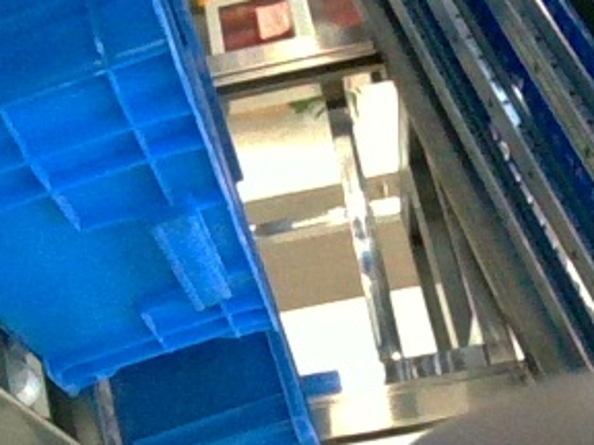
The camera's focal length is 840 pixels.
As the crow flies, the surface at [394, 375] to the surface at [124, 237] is 76.2 cm.
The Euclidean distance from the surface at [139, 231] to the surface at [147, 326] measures 9.3 cm.
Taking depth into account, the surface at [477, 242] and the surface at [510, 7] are 29.4 cm apart.
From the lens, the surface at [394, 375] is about 113.7 cm away.
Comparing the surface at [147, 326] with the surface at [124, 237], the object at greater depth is the surface at [147, 326].
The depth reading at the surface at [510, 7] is 92.5 cm.
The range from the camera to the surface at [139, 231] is 43.8 cm.
